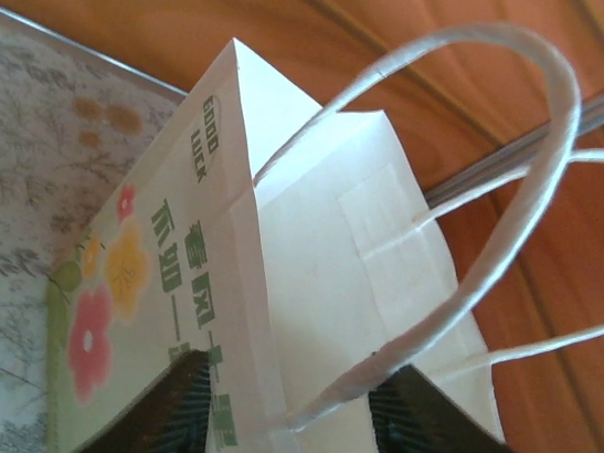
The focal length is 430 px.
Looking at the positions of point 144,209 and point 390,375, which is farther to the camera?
point 144,209

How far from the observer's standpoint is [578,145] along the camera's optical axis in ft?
2.460

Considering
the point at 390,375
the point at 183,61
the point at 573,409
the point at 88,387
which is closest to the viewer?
the point at 390,375

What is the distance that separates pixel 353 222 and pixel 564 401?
0.636 metres

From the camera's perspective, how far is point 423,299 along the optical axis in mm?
220

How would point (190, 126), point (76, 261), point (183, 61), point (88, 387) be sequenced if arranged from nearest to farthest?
point (190, 126)
point (88, 387)
point (76, 261)
point (183, 61)

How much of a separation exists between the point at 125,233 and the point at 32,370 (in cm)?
15.7

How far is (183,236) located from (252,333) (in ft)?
0.209

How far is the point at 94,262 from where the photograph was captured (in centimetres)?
25.7

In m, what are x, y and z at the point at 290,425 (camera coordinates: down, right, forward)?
(0.052, -0.003, 0.113)

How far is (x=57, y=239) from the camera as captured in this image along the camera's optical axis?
1.157 feet

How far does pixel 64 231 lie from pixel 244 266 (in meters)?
0.285

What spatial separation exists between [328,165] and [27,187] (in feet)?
0.897

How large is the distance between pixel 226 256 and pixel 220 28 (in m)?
0.441

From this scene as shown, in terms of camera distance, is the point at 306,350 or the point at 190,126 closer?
the point at 190,126

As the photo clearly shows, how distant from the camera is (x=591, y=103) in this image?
72.4 cm

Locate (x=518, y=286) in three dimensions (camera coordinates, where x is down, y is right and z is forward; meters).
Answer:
(0.105, 0.377, 0.766)

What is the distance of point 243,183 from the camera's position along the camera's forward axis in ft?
0.486

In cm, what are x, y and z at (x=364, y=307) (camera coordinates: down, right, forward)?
(4.4, 3.4, 23.7)

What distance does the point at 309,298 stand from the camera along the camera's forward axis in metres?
0.233

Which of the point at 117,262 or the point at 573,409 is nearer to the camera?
the point at 117,262

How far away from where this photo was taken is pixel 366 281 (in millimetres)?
241

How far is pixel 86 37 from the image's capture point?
481 mm
